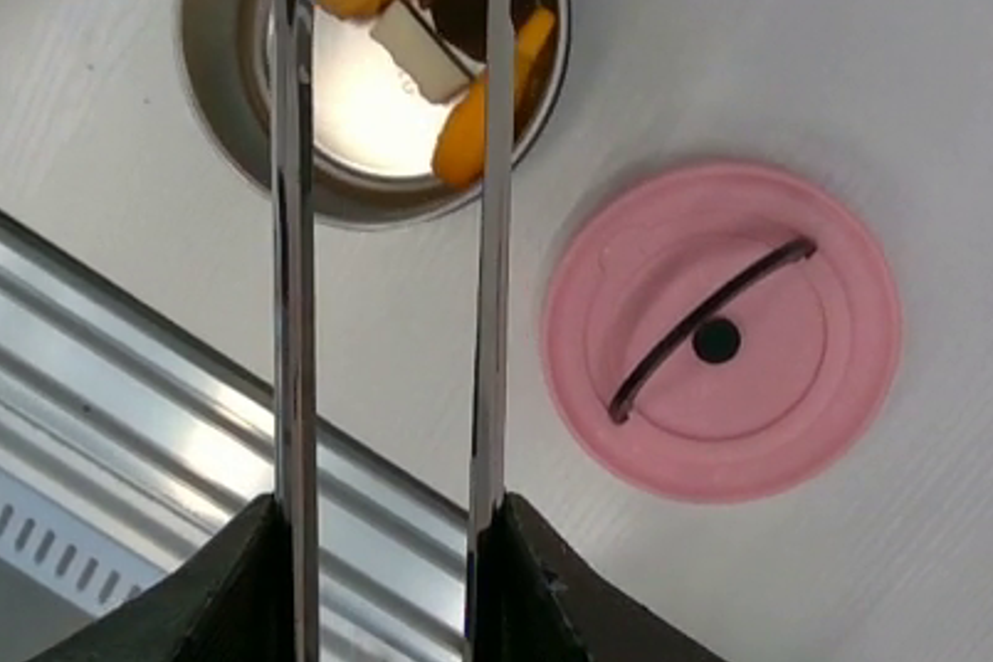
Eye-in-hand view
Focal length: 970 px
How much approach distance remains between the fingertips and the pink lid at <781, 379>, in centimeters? 14
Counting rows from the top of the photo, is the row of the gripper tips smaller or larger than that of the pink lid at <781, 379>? larger
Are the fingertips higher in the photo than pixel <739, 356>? no
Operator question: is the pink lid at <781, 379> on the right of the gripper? yes
